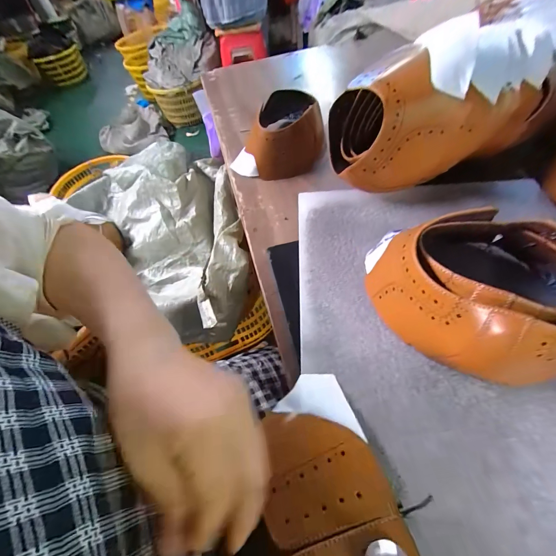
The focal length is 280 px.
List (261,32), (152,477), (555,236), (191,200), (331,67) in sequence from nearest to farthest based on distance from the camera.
(152,477)
(555,236)
(191,200)
(331,67)
(261,32)

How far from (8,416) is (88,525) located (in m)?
0.06

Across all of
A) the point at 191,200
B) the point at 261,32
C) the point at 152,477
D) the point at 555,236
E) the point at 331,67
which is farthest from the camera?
the point at 261,32

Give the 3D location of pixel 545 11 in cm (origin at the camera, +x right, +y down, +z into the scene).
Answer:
(33.6, -33.6, 36.0)

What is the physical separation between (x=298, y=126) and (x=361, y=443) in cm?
41.9

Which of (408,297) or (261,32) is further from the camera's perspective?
(261,32)

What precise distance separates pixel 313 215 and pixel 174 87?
7.085 feet

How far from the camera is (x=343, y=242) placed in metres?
0.34

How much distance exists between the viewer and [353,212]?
1.173 feet

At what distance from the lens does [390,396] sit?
0.776 feet

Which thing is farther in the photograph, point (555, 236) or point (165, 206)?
point (165, 206)

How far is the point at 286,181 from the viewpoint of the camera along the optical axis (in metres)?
0.47

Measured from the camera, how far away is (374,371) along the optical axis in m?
0.25

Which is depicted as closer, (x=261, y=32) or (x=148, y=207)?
(x=148, y=207)

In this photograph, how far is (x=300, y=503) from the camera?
0.20 m

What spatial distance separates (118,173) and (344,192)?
2.387 feet

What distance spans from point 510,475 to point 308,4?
251.4cm

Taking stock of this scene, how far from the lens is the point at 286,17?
188.8cm

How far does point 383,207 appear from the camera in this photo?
0.36 metres

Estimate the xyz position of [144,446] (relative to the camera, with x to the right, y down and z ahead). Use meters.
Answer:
(-0.072, 0.090, 0.152)

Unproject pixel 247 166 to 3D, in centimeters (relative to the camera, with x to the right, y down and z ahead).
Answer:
(-5.5, -19.4, 48.9)

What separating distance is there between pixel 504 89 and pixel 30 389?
18.44 inches

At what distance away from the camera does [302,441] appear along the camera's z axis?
0.22 meters
